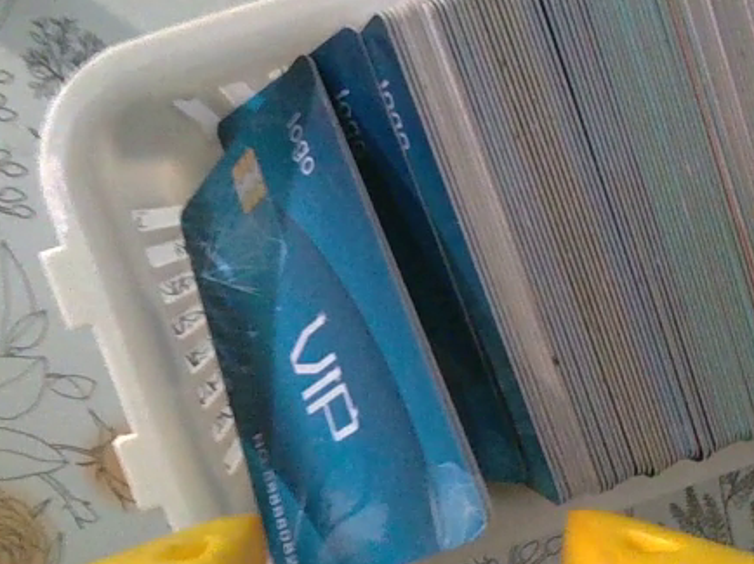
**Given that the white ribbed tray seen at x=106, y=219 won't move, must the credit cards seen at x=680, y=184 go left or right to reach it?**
left

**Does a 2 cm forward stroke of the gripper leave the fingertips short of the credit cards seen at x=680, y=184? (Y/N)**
Y

